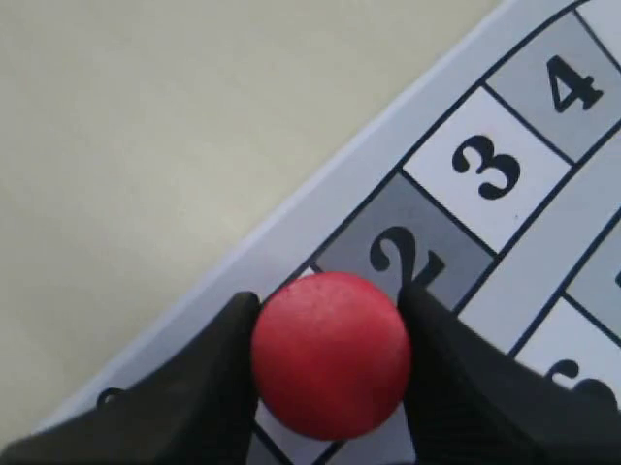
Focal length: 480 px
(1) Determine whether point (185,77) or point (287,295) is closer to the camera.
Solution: point (287,295)
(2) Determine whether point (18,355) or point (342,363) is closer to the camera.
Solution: point (342,363)
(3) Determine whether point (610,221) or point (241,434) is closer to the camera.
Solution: point (241,434)
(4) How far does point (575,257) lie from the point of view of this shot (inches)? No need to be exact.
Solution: 6
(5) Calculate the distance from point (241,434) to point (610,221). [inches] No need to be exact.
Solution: 6
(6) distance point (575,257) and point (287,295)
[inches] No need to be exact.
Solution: 4
